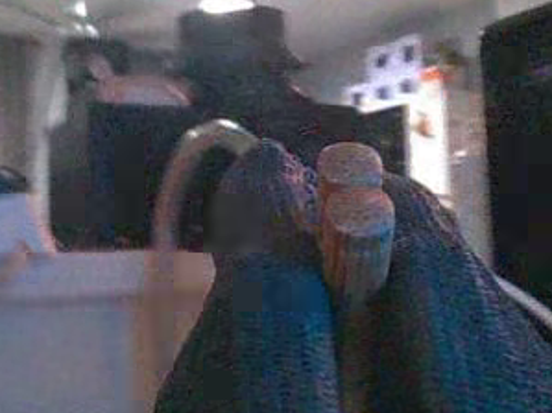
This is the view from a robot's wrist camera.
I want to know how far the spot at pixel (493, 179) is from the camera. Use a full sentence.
From the viewpoint of this photo, the spot at pixel (493, 179) is 68.9 cm away.
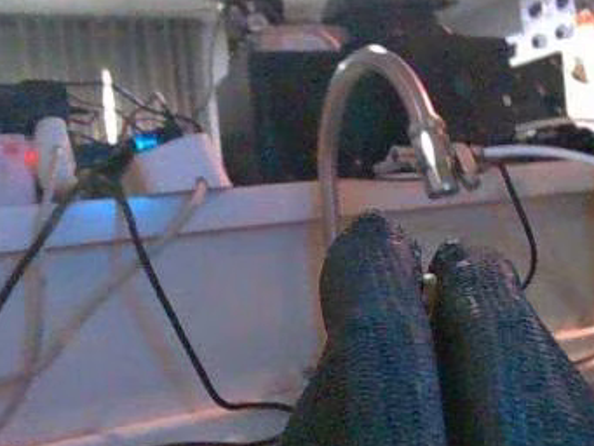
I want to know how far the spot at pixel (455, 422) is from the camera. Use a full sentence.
From the viewpoint of this photo, the spot at pixel (455, 422) is 6.7 cm away.
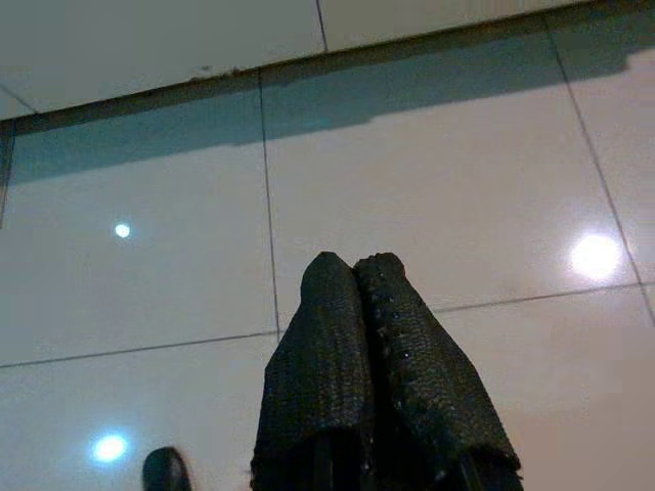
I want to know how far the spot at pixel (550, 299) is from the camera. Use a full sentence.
From the viewpoint of this photo, the spot at pixel (550, 299) is 62.1 cm away.
